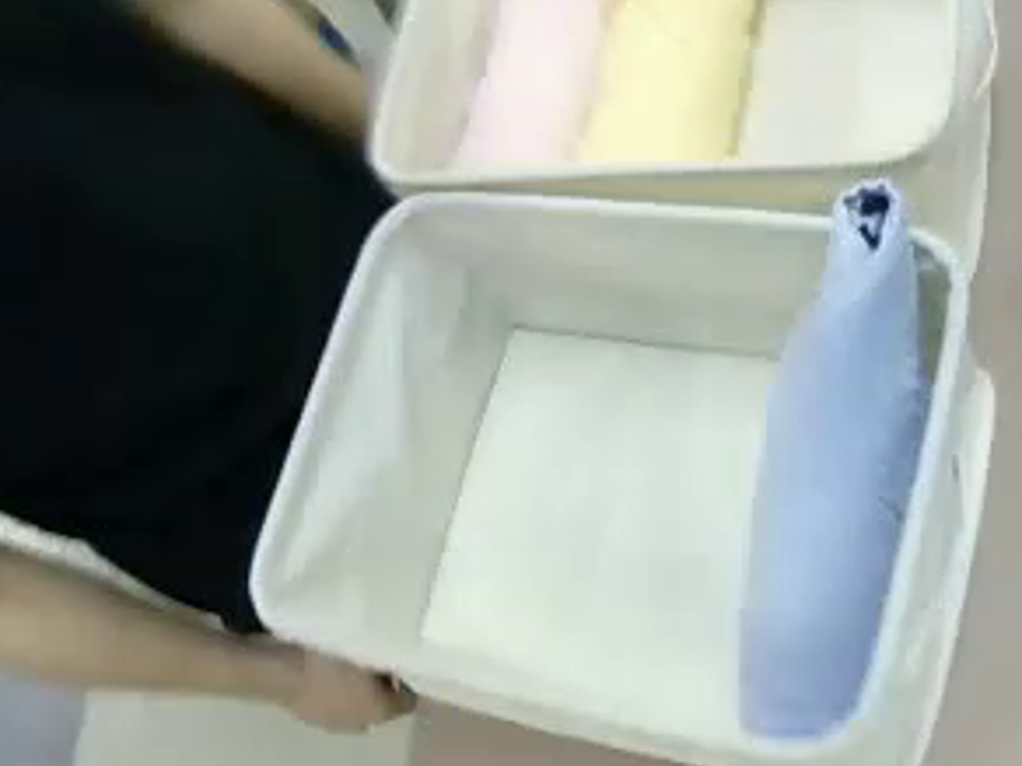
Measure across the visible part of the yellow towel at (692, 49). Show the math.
Physical size ≈ 7.7 cm
Opposite edges: (611, 31), (747, 62)
Size in the image = √((747 − 611)² + (62 − 31)²) = 139 px
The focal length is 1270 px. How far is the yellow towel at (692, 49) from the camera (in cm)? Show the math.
Depth = focal length × physical size ÷ size in the image = 1270 × 7.7 ÷ 139 = 70.4 cm
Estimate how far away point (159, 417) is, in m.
0.65
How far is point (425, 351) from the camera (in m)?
0.63
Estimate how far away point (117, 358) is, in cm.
60.9
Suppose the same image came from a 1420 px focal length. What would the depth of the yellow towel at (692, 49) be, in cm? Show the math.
Depth = focal length × physical size ÷ size in the image = 1420 × 7.7 ÷ 139 = 78.7 cm
